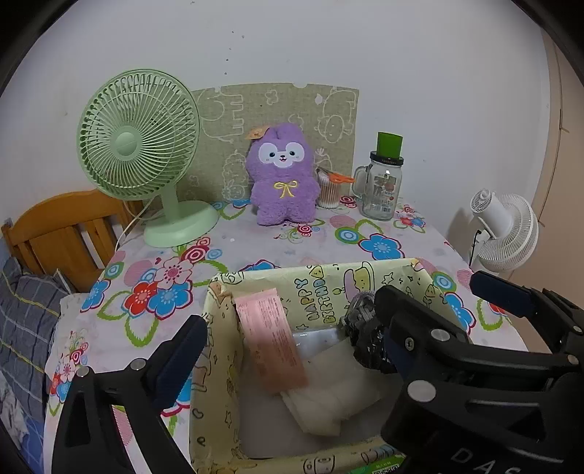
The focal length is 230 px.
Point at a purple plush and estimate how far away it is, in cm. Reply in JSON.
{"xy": [280, 160], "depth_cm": 40.7}
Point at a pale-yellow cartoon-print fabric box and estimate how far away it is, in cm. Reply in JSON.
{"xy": [315, 295], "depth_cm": 20.2}
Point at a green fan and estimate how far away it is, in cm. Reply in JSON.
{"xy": [138, 125], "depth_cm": 21.4}
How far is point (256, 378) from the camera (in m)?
0.196
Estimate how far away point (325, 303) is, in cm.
21.1
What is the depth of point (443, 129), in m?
0.475
